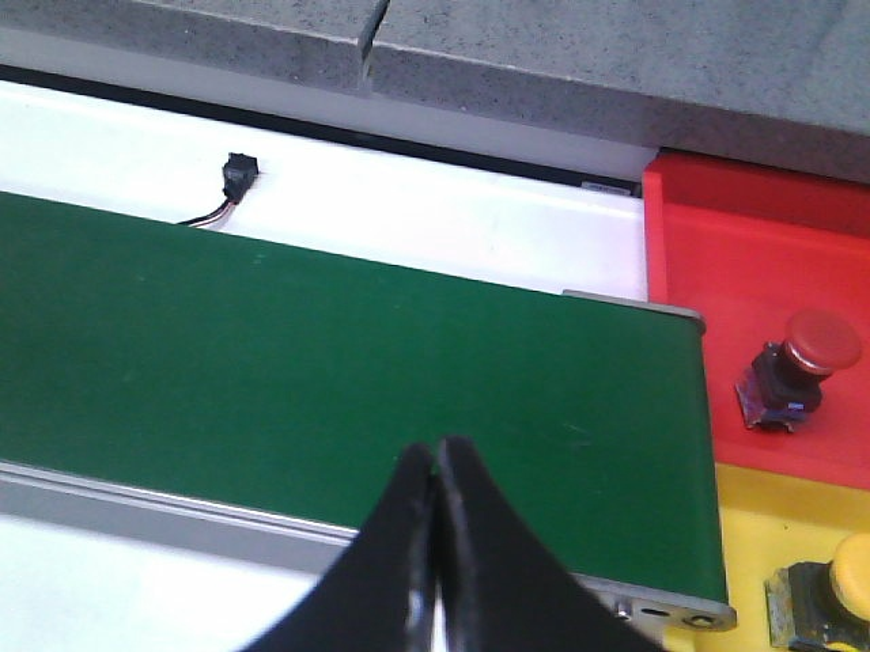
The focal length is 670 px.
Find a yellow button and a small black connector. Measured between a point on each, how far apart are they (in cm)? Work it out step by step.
Yellow button: pixel (850, 569), depth: about 28.1 cm
Small black connector: pixel (239, 170), depth: about 49.1 cm
Gap across the image: about 37.9 cm
Depth gap = 49.1 - 28.1 = 21.0 cm
Distance = sqrt(gap across the image^2 + depth gap^2) = sqrt(37.9^2 + 21.0^2) = 43.3 cm
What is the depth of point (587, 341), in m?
0.349
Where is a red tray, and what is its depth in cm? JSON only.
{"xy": [751, 245], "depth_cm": 50.3}
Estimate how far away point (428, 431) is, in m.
0.311
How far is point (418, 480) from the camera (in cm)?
9.6
